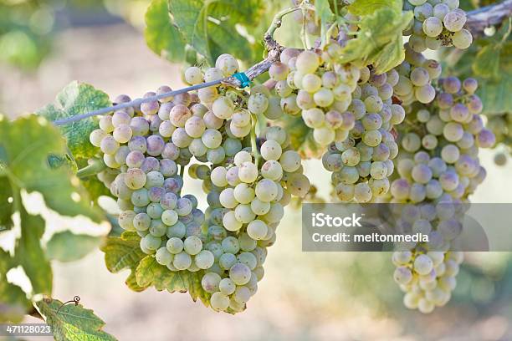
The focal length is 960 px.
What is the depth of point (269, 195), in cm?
59.3
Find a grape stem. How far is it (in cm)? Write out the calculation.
Pixel: (254, 139)
Opposite edges: (253, 114), (256, 167)
Apparent size = sqrt((256 - 253)^2 + (167 - 114)^2) = 53 px
Actual size ≈ 3.4 cm
Distance from the camera = focal length * actual size / apparent size = 960 * 3.4 / 53 = 61.6 cm
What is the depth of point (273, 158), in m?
0.604
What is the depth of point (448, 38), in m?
0.617
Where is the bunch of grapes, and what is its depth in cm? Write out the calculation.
Pixel: (220, 172)
Opposite edges: (165, 87), (248, 297)
Apparent size = sqrt((248 - 165)^2 + (297 - 87)^2) = 226 px
Actual size ≈ 14.6 cm
Distance from the camera = focal length * actual size / apparent size = 960 * 14.6 / 226 = 62.0 cm
